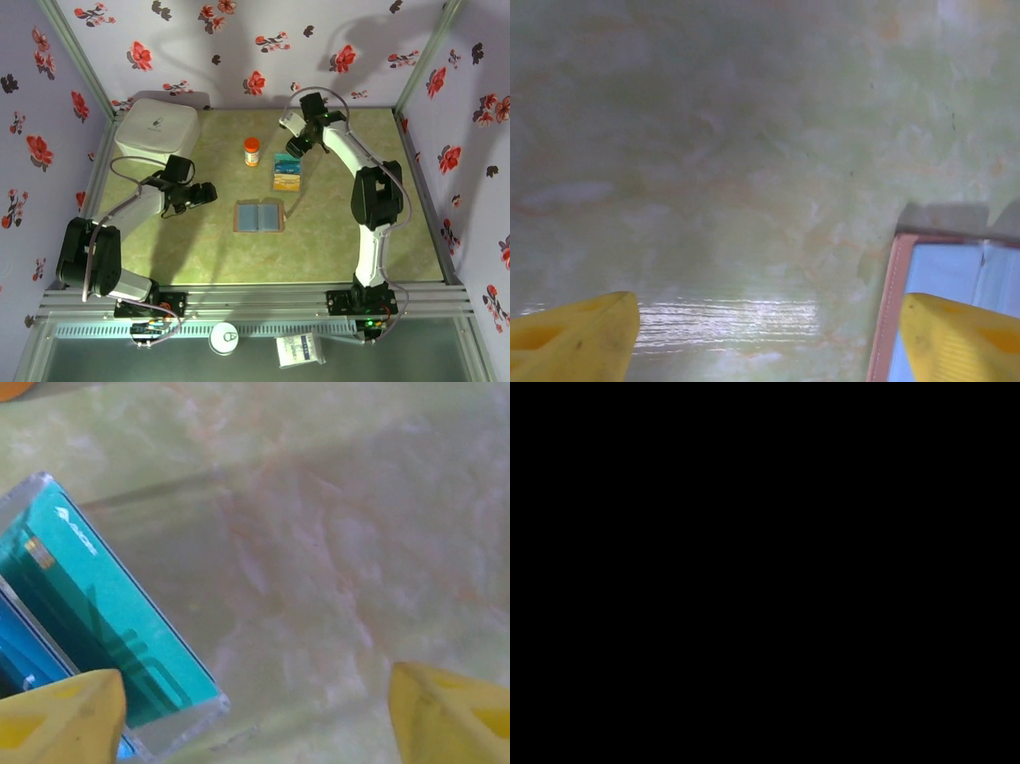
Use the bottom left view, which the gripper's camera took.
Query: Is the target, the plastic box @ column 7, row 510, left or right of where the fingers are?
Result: left
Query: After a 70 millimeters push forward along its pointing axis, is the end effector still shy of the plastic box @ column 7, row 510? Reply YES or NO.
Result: NO
